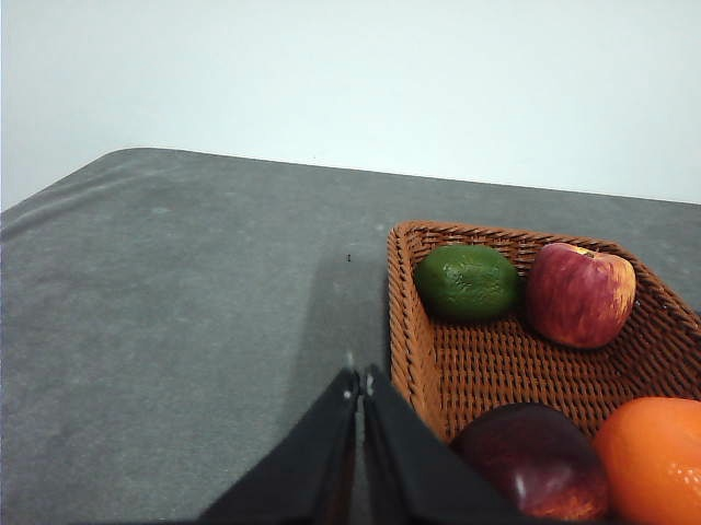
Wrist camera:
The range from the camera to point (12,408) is 11 inches.
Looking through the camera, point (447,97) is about 27 inches away.
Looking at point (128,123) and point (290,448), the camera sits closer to point (290,448).
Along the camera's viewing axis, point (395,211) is 24 inches out.
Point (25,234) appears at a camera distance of 18 inches.
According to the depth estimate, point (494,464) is 8 inches from the camera.
